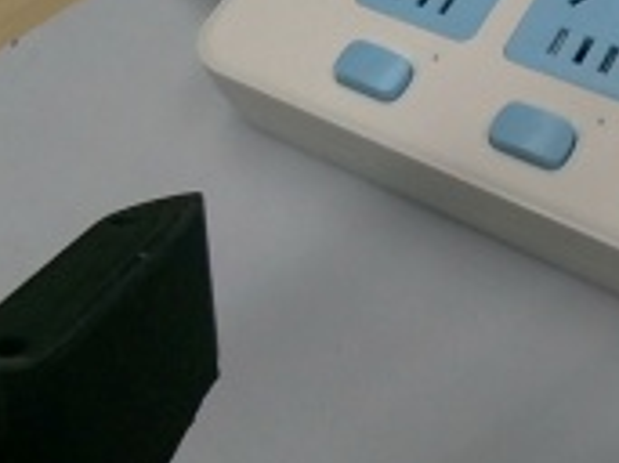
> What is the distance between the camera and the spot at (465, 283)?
188 mm
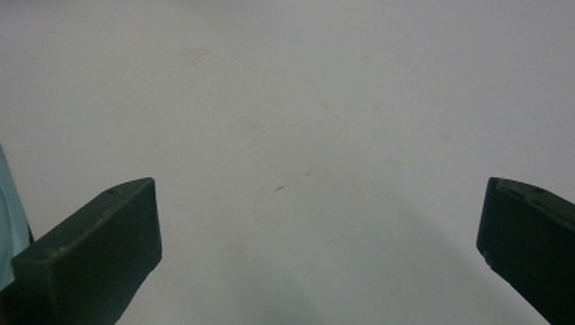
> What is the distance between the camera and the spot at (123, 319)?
157 mm
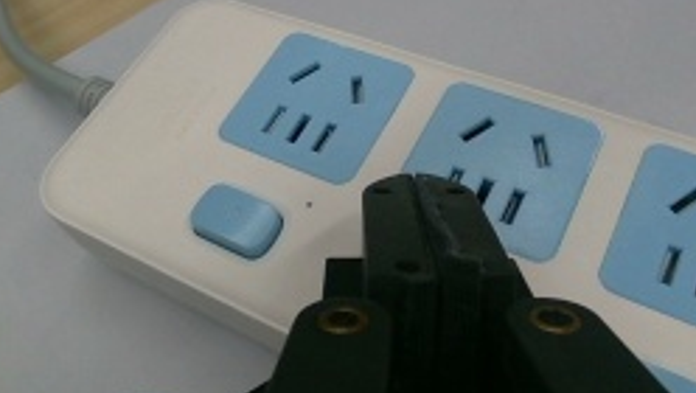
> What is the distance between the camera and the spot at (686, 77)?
163 mm
